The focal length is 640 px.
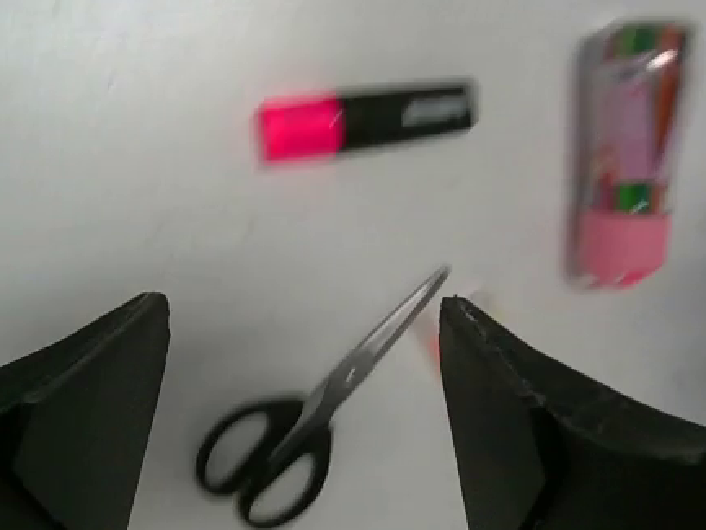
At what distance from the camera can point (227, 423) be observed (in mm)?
301

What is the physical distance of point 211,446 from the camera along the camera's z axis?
0.980 feet

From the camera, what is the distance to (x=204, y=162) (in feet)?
0.910

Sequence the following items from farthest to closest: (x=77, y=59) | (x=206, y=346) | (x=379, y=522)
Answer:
(x=379, y=522) → (x=206, y=346) → (x=77, y=59)

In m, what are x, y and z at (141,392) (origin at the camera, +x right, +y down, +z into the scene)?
(-0.043, 0.026, 0.129)

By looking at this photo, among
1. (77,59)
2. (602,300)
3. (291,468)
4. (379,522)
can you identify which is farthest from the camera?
(602,300)

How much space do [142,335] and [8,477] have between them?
0.055 m

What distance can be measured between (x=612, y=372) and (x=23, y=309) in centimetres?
31.6

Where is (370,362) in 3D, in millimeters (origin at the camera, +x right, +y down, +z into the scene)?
(9, 49, 324)

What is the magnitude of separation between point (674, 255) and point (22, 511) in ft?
1.256

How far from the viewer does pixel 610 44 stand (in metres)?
0.314

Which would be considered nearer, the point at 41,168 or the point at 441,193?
the point at 41,168

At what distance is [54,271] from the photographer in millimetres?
264

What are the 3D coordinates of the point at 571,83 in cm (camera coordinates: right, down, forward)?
(11.5, -9.5, 33.7)

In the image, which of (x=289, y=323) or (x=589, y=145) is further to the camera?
(x=589, y=145)

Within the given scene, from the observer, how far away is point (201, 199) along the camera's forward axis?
0.280m

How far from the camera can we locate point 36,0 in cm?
24.2

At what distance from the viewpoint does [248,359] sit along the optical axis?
30.1 centimetres

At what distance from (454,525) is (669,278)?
0.190 m

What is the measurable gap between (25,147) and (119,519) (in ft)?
0.611

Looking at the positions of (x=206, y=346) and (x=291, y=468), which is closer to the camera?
(x=206, y=346)

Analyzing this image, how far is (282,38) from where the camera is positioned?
279 millimetres

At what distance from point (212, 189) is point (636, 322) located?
258 millimetres
